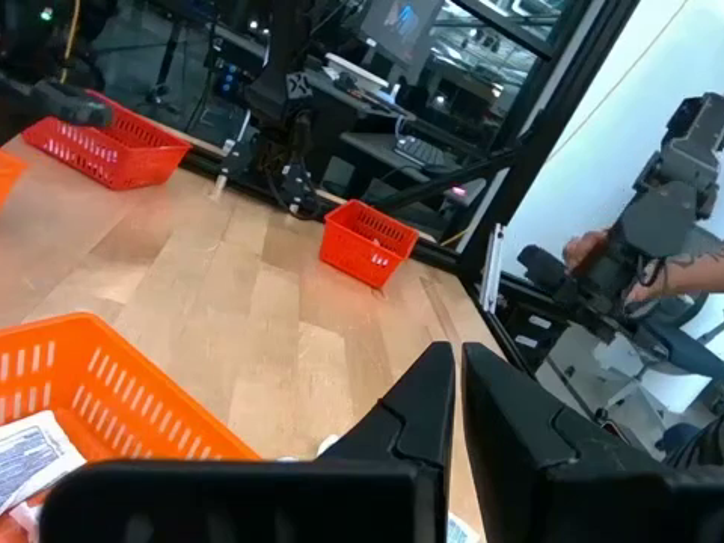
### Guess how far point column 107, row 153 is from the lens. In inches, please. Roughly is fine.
Close to 21in.

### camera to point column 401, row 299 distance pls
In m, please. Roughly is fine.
About 0.65m.

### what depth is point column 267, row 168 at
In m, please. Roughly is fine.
0.74m from the camera.

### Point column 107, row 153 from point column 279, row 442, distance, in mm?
It comes to 392mm.

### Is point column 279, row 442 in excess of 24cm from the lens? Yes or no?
yes

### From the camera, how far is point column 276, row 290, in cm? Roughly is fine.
It's about 52cm away.

